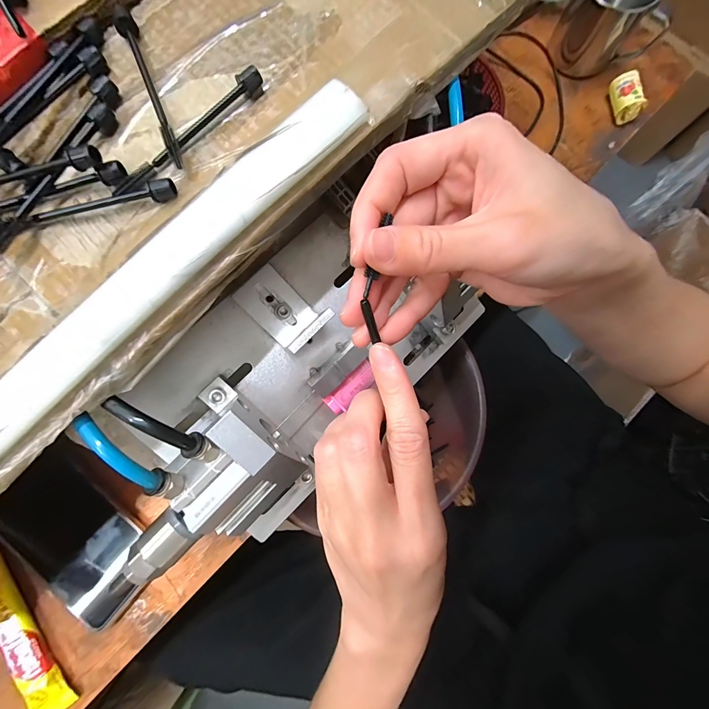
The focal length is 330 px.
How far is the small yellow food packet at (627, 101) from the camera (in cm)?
34.0
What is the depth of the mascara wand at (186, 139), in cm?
17.7
